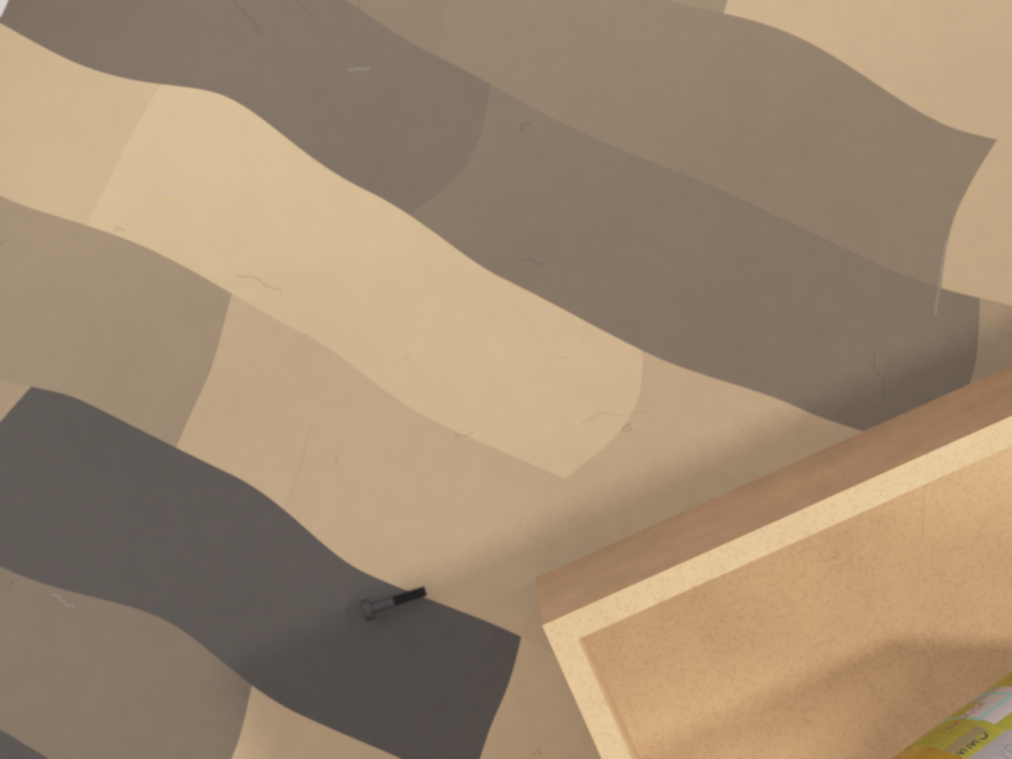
### Where along the depth axis is the spot at 524,65, counting from the camera?
63.8 centimeters

### Find the depth of the spot at 983,680.
63.6 centimeters

### The bolt at 390,602 — depth?
63.3 centimeters

### So how far away from us is the spot at 432,271 in this picture?
63.8 centimeters

### what is distance of the spot at 26,553 to the camera
63.9 centimeters

### what depth is the spot at 750,590 at
63.6 centimeters

### depth from camera for the spot at 1009,528
63.5 centimeters

